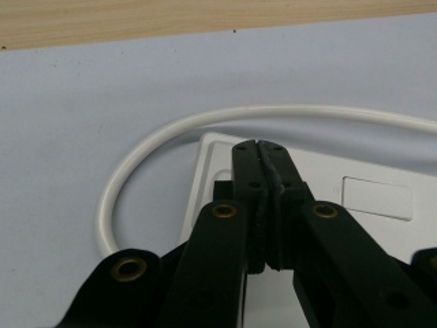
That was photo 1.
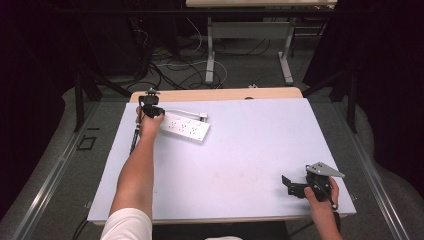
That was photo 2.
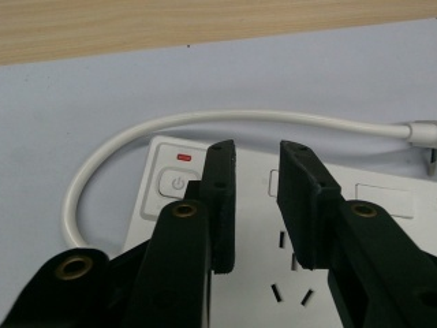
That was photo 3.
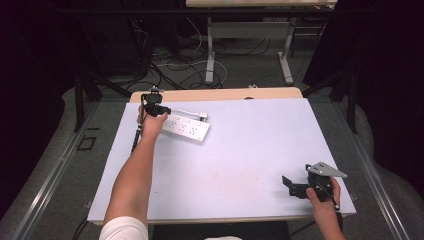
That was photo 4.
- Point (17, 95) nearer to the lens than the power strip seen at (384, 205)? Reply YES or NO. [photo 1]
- NO.
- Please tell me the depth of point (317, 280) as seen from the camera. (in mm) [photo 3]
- The distance between the lens and point (317, 280) is 129 mm.
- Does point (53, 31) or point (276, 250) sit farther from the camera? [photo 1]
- For point (53, 31) versus point (276, 250), the deeper object is point (53, 31).
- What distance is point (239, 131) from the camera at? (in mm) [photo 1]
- Judging by eye, point (239, 131) is 156 mm from the camera.
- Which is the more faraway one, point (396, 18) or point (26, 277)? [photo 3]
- Comparing point (26, 277) and point (396, 18), the more distant object is point (396, 18).
